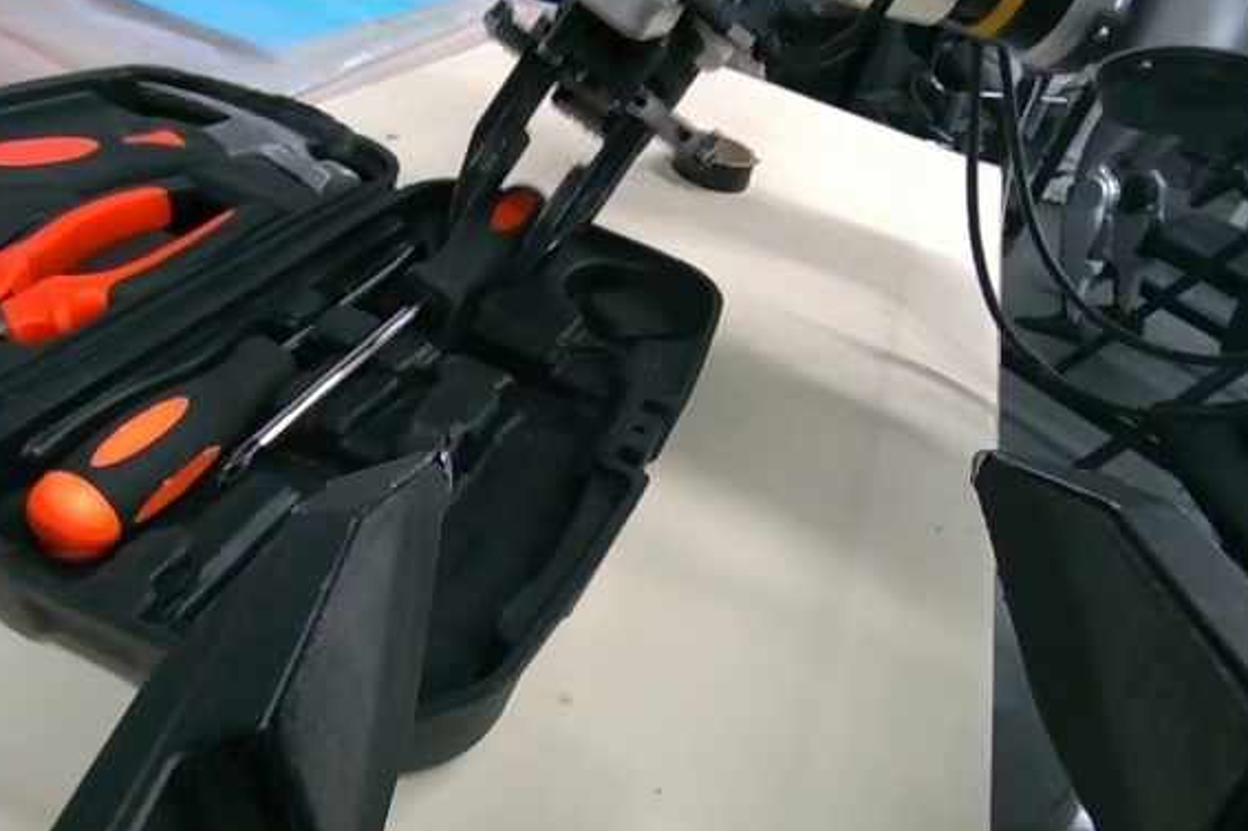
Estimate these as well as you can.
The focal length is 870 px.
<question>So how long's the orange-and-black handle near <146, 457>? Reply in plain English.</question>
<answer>close to 8.1 centimetres</answer>
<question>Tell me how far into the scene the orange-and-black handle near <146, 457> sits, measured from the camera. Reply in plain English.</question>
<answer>Approximately 21.1 centimetres.</answer>
